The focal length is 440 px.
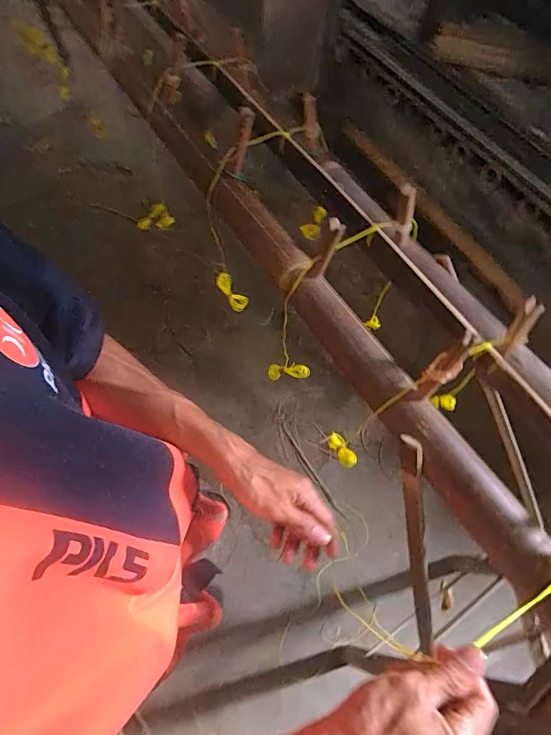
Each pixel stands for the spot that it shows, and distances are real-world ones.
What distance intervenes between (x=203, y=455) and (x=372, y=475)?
95.5 centimetres

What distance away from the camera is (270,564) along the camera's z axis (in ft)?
3.77

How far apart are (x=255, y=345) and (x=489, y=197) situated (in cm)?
93.1

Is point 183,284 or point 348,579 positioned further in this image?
point 183,284

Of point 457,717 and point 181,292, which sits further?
point 181,292

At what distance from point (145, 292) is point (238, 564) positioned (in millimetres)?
910

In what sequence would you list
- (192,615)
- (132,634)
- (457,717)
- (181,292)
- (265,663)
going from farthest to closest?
(181,292) > (265,663) > (192,615) > (132,634) > (457,717)

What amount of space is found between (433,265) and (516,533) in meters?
0.30

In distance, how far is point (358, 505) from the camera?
3.959ft

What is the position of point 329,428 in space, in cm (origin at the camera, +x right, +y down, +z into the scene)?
(16.1, 18.3, 132.3)

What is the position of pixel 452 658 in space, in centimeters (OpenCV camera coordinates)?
(11.4, 18.8, 28.4)

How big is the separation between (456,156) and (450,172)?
5.6 centimetres

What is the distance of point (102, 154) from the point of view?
1469 millimetres

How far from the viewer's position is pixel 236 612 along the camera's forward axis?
109.5cm

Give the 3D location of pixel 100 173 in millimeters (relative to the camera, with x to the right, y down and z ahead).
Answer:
(-598, -664, 1504)

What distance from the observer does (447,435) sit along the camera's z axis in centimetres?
41.4

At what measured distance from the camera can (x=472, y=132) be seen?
1.45 meters

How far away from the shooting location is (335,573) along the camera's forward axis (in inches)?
45.42

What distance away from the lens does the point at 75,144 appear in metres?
1.46

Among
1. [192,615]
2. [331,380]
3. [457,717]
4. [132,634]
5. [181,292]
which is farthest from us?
[181,292]

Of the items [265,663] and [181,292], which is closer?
[265,663]

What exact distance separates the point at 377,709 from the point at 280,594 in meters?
0.92

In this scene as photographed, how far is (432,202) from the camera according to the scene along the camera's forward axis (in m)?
1.66
